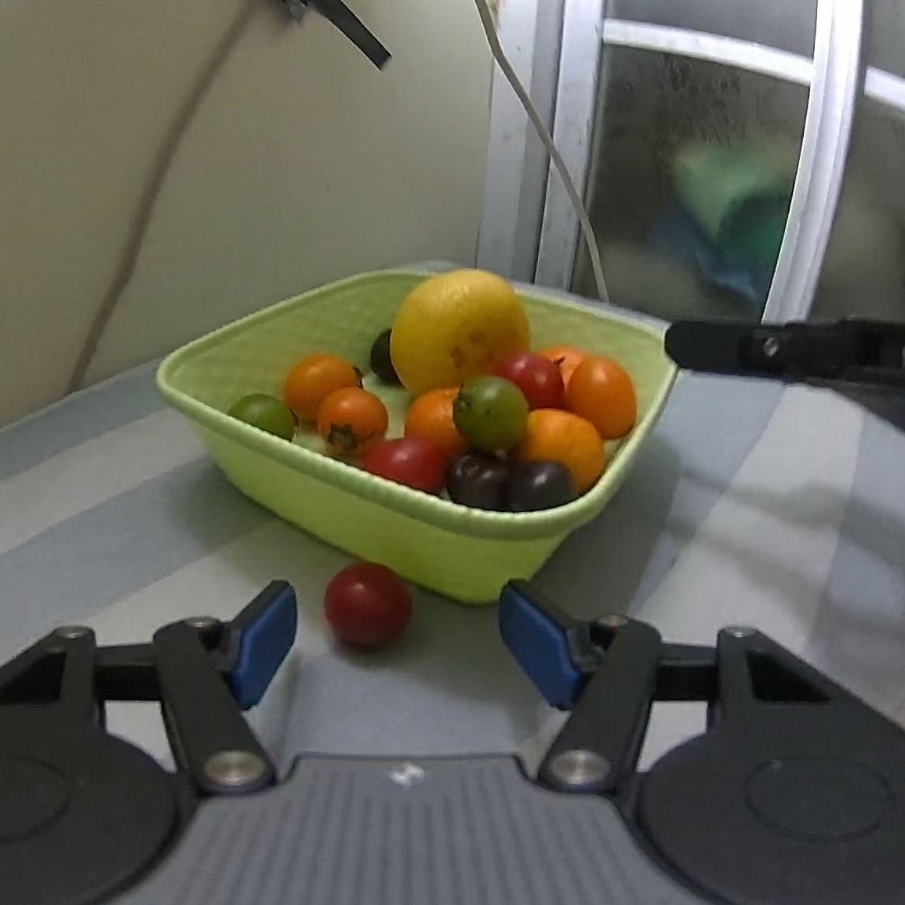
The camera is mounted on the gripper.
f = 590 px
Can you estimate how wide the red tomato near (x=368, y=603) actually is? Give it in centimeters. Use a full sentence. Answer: The red tomato near (x=368, y=603) is roughly 2.6 centimeters across.
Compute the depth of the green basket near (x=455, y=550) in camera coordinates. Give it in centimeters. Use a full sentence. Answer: Looking through the camera, the green basket near (x=455, y=550) is about 16.3 centimeters away.
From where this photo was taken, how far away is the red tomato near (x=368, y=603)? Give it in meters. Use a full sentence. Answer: From the viewpoint of this photo, the red tomato near (x=368, y=603) is 0.171 meters away.
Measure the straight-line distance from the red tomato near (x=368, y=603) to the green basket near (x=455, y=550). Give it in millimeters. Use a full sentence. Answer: The red tomato near (x=368, y=603) and the green basket near (x=455, y=550) are 31 millimeters apart.
